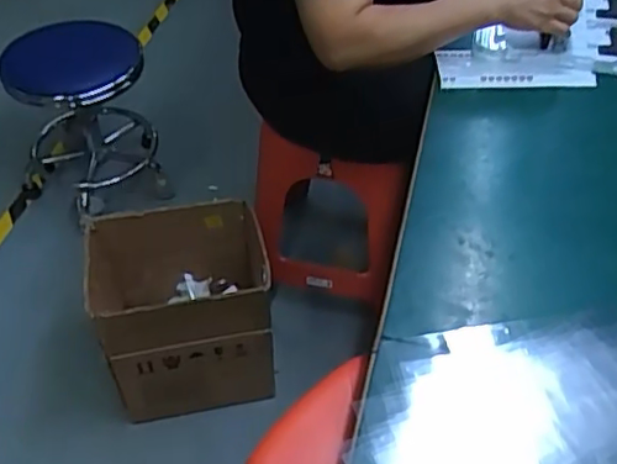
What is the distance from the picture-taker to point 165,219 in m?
1.309

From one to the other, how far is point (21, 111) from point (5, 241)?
0.611m

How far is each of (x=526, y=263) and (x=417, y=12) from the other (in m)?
0.386

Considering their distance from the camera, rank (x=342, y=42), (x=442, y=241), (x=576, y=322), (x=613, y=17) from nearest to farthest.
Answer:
(x=576, y=322) → (x=442, y=241) → (x=342, y=42) → (x=613, y=17)

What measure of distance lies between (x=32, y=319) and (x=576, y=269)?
45.89 inches

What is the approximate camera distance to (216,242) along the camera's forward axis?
137.7cm

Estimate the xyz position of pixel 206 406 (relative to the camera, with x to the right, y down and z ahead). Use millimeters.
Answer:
(-197, 338, 1382)

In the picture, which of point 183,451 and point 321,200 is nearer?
point 183,451

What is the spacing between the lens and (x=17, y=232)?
1.701 metres

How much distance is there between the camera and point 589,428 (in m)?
0.622

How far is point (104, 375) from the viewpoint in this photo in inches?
54.59

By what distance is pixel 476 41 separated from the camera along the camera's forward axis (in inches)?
37.76

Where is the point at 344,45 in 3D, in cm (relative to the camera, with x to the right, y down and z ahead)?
(4.7, -24.2, 92.5)

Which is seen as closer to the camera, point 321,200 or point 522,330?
point 522,330

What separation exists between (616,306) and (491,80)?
0.373 metres

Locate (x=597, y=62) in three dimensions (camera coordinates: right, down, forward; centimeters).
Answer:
(39.4, -23.1, 96.9)

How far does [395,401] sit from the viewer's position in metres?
0.644

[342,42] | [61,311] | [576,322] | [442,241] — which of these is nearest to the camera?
[576,322]

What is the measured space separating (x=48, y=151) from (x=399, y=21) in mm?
1293

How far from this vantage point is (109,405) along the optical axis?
136.3 centimetres

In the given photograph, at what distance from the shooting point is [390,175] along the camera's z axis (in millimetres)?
1273

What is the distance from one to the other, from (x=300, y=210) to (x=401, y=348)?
1.015 m

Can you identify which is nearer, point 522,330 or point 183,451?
point 522,330
